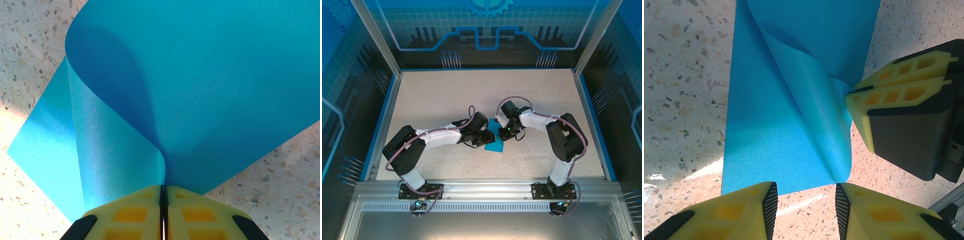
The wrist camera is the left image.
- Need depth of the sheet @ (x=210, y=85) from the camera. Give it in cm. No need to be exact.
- about 8 cm
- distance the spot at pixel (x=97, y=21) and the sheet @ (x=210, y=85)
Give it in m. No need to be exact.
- about 0.06 m
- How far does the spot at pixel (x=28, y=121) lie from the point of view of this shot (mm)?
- about 115 mm
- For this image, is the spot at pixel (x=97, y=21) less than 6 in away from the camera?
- yes
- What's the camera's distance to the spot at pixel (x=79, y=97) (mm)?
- about 98 mm
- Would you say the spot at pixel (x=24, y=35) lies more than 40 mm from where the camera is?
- yes
